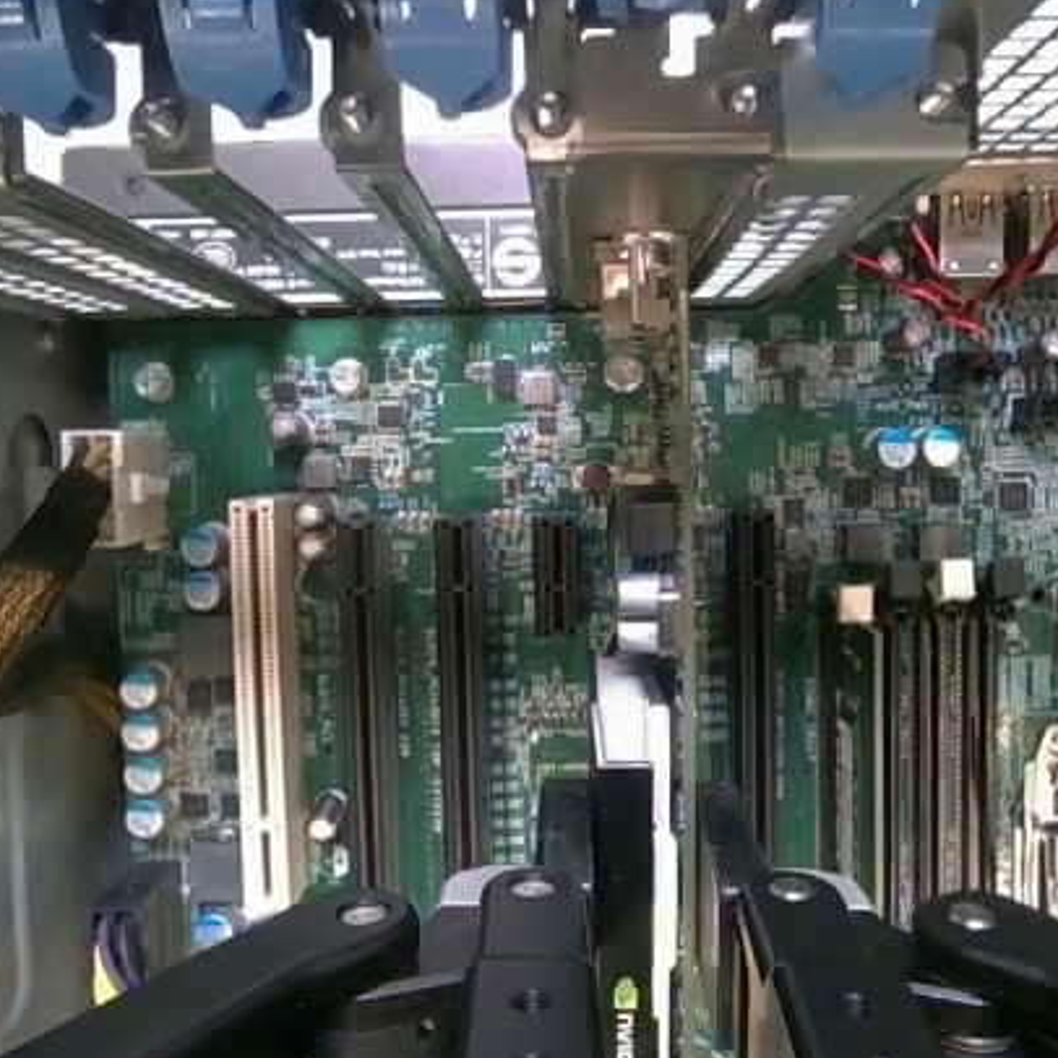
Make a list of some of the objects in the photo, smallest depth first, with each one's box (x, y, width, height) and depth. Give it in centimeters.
white expansion slot: [229, 495, 78, 425], 20.5 cm
black memory slot: [339, 519, 62, 372], 20.8 cm
blue silver capacitor: [868, 427, 52, 45], 20.8 cm
black memory slot: [724, 511, 55, 344], 20.9 cm
black memory slot: [433, 519, 60, 354], 20.9 cm
blue silver capacitor: [180, 521, 49, 50], 21.1 cm
blue silver capacitor: [180, 571, 47, 41], 21.1 cm
black expansion slot: [532, 516, 49, 122], 21.2 cm
black memory slot: [959, 602, 39, 289], 21.6 cm
black memory slot: [878, 607, 42, 321], 21.9 cm

